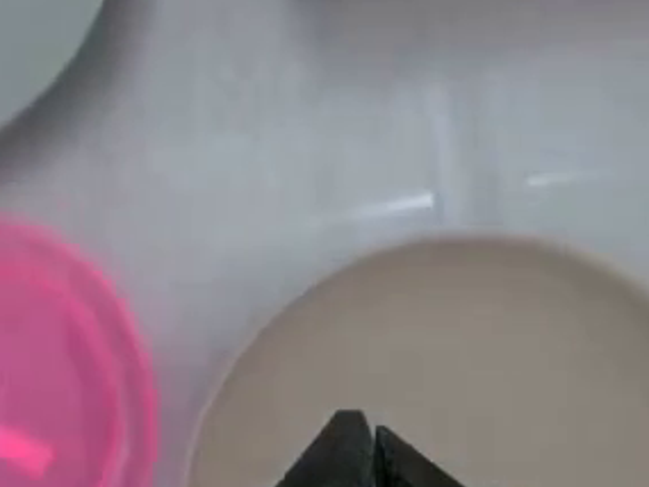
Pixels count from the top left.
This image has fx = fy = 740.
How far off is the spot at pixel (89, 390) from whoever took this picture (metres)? about 0.264 m
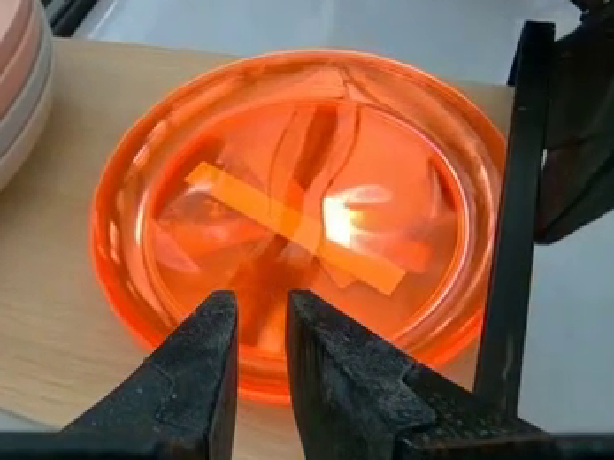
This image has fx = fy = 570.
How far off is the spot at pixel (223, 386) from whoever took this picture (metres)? about 0.073 m
